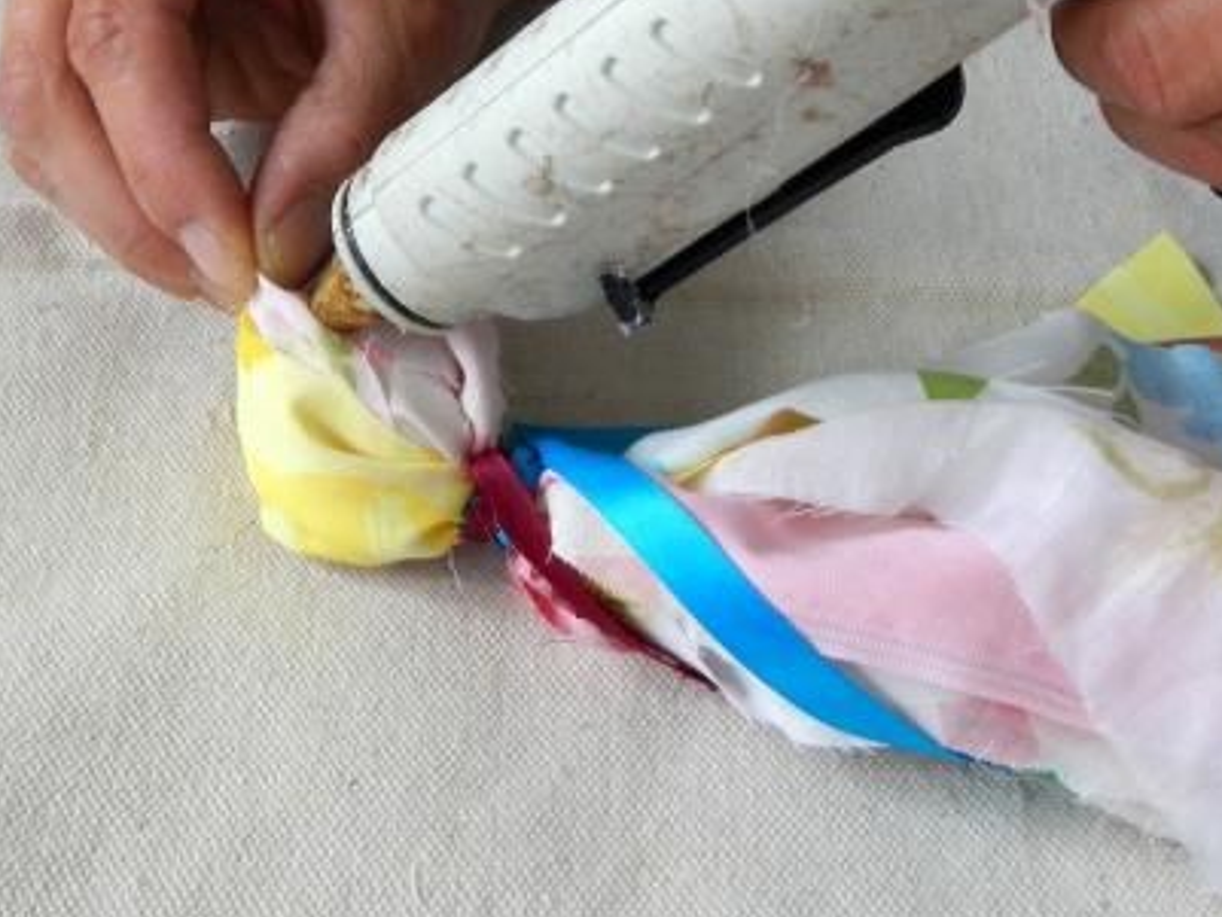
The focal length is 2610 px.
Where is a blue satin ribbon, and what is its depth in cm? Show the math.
Position in the image: (720, 592)
Edge pixels: (528, 428), (958, 760)
Size in the image = sqrt((958 - 528)^2 + (760 - 428)^2) = 543 px
True size: about 8.4 cm
Distance = focal length * true size / size in the image = 2610 * 8.4 / 543 = 40.4 cm
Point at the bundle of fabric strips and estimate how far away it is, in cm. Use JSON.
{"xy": [1116, 580], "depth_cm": 39.7}
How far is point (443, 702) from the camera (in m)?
0.414
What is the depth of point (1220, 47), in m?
0.363
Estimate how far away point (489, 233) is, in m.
0.382
